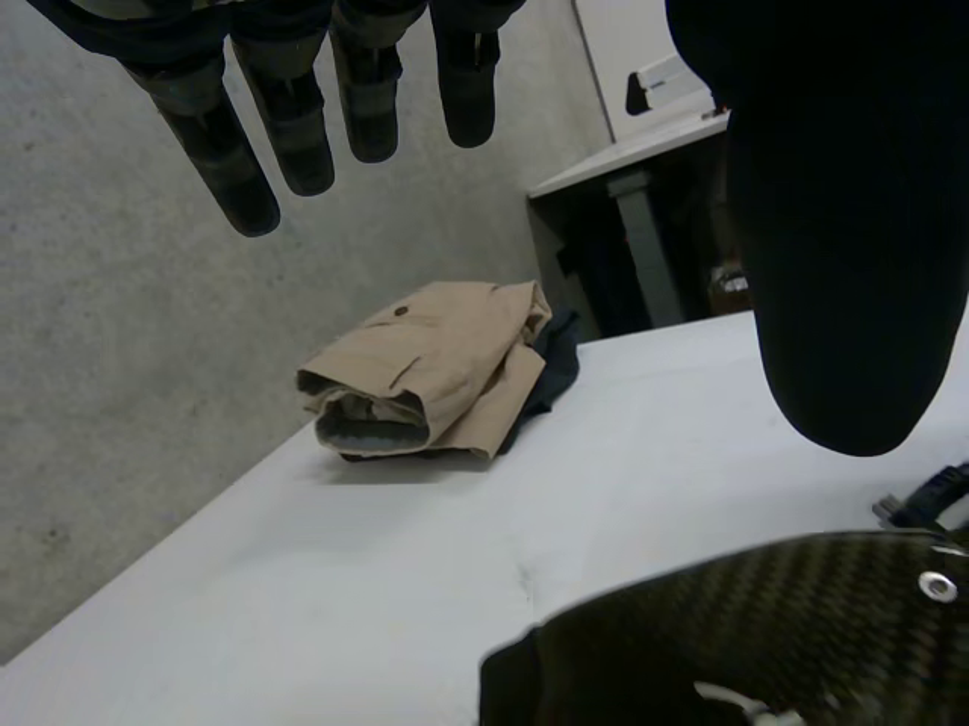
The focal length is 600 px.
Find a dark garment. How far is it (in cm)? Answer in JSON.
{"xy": [556, 344], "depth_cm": 65.1}
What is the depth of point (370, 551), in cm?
47.8
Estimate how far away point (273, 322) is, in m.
0.877
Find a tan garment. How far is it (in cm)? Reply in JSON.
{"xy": [439, 371], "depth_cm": 53.5}
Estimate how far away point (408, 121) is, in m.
1.264
